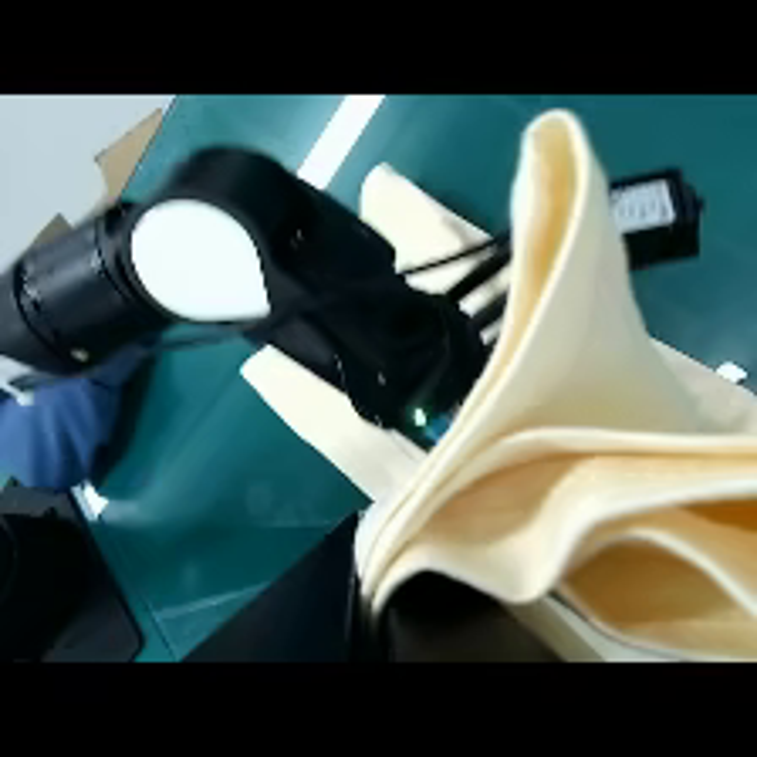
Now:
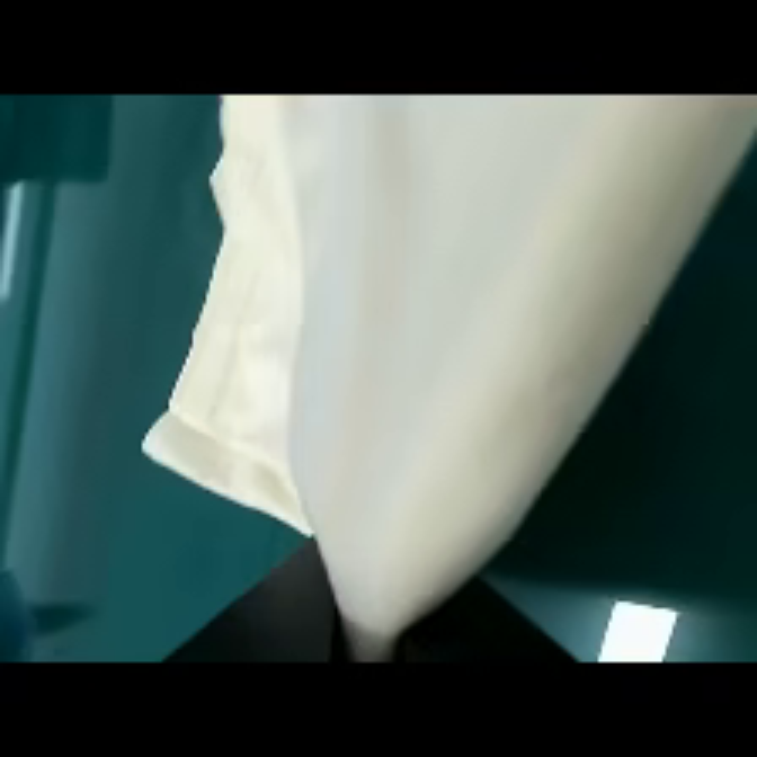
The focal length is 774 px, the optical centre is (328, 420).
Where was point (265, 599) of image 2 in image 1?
on the gripper
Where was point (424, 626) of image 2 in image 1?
on the gripper
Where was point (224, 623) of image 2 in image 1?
on the gripper
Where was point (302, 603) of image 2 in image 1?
on the gripper
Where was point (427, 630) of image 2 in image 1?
on the gripper
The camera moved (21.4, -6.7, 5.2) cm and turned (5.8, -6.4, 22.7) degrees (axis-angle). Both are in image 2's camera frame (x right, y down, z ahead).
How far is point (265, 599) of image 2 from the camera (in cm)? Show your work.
Match in image 1: it moves with the camera, so can't triangulate
Depth by eye ≈ 12.2 cm
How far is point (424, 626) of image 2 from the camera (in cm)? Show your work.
Match in image 1: it moves with the camera, so can't triangulate
Depth by eye ≈ 11.6 cm
